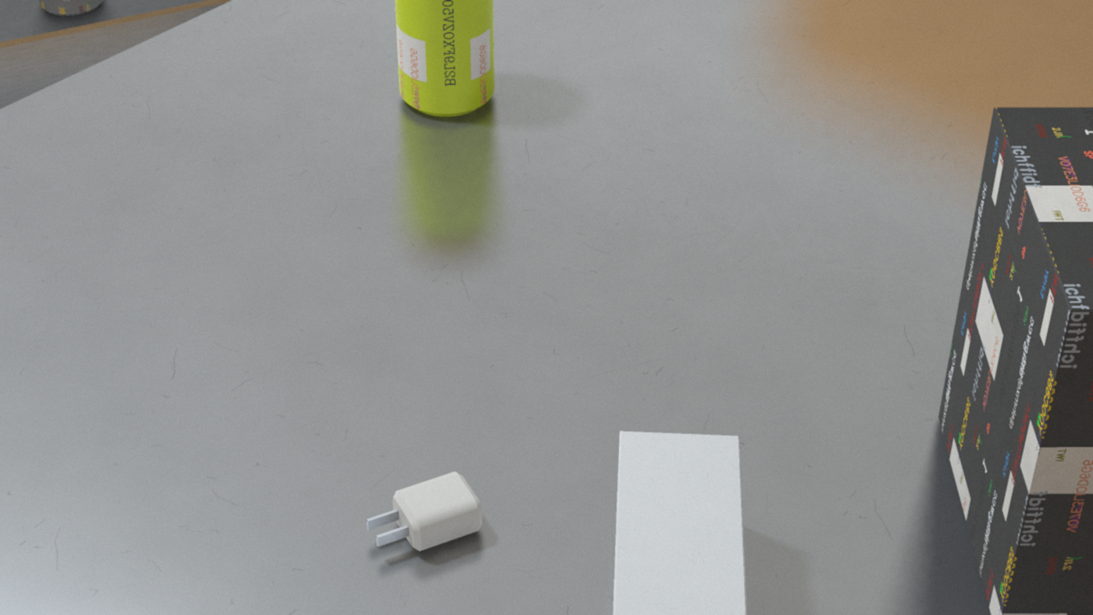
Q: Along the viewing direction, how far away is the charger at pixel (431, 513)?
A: ~0.92 m
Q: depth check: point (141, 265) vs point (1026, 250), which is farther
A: point (141, 265)
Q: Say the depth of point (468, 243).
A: ~1.14 m
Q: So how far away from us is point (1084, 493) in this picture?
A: ~0.83 m
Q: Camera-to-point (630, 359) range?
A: ~1.05 m
